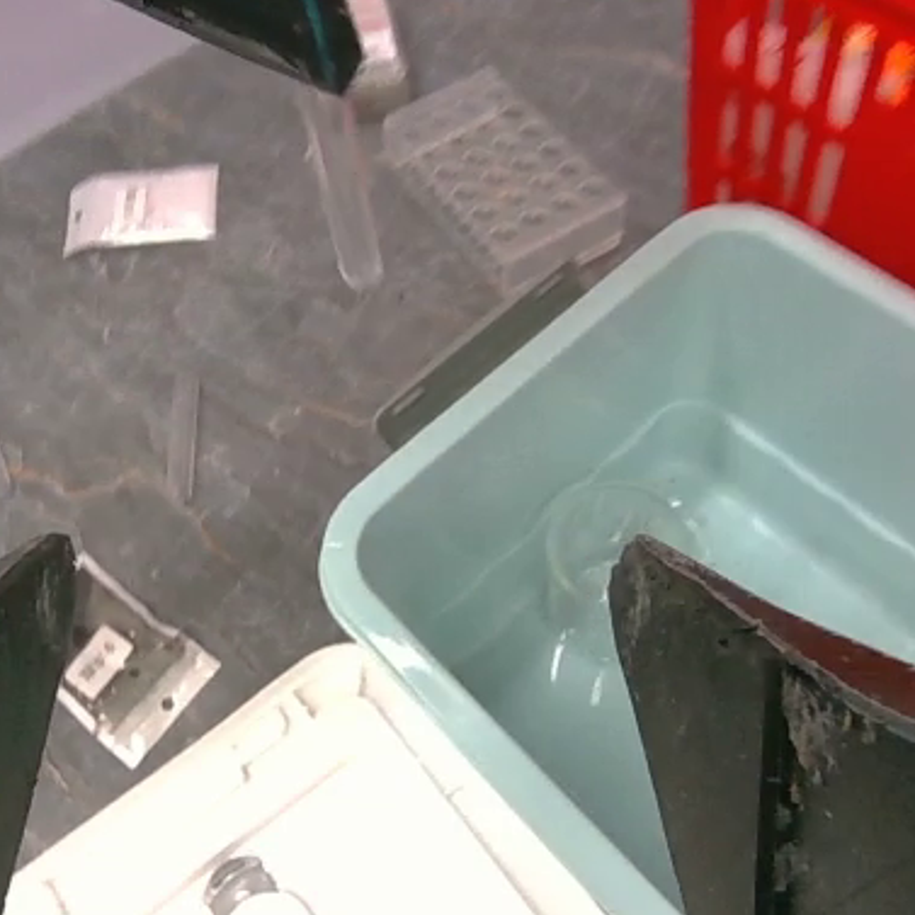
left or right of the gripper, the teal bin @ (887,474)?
right
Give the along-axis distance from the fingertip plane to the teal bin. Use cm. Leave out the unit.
13.8
